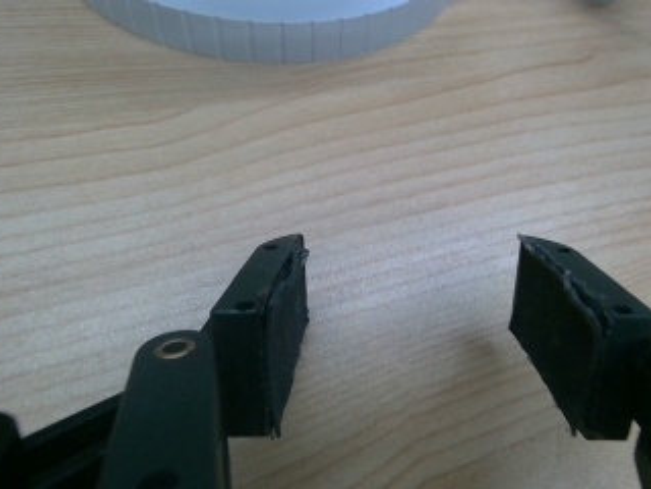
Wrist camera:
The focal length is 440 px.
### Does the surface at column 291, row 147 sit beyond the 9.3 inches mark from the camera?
no

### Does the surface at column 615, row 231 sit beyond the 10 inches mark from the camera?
no

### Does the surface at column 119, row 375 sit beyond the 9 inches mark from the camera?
no

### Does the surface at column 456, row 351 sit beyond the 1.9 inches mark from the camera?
yes

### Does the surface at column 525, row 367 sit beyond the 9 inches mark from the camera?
no

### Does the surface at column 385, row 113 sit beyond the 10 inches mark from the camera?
no

